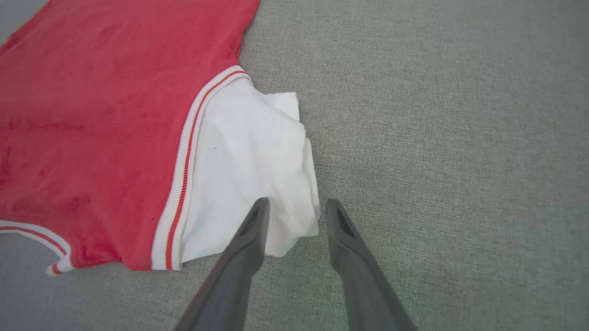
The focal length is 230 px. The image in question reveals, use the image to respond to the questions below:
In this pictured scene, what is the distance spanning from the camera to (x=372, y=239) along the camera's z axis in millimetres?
137

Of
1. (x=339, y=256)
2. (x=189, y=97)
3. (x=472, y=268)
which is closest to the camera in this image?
(x=339, y=256)

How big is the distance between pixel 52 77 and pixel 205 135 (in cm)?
21.4

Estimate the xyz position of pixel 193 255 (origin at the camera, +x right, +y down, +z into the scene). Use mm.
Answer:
(-64, 59, 144)

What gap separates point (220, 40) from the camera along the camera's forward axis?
0.209 m

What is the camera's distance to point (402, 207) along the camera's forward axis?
5.60 inches

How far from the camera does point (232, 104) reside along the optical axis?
5.87 inches

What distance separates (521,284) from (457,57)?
0.576 feet

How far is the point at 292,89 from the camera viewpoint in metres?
0.183

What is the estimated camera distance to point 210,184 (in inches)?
5.90

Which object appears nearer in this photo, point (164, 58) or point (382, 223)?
point (382, 223)

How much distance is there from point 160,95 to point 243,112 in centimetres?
10.1

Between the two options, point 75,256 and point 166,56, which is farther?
point 166,56

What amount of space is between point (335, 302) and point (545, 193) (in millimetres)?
154

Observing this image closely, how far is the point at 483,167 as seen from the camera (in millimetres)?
148

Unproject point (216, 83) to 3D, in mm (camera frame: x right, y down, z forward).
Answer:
(-58, -61, 170)

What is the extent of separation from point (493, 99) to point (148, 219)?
0.268m

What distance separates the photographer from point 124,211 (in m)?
0.156

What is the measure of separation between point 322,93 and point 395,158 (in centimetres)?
7.4

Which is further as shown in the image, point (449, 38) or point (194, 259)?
point (449, 38)

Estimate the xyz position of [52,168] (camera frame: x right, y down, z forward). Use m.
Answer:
(-0.195, 0.003, 0.174)

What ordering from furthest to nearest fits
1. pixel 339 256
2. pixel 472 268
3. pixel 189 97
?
1. pixel 189 97
2. pixel 472 268
3. pixel 339 256

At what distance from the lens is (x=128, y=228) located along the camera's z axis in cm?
15.1
